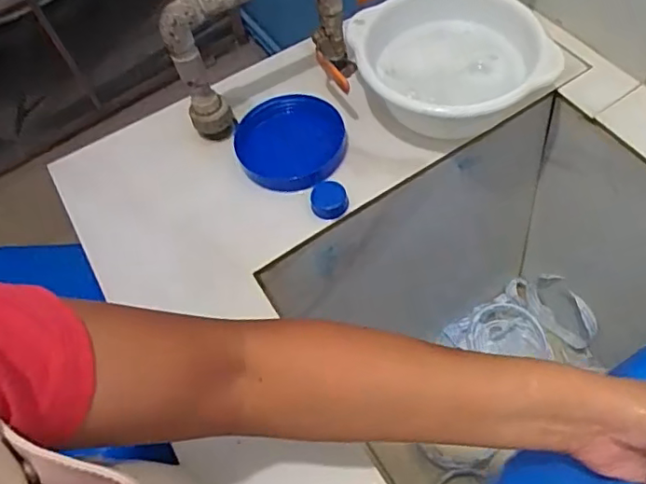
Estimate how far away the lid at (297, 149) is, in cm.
63.9
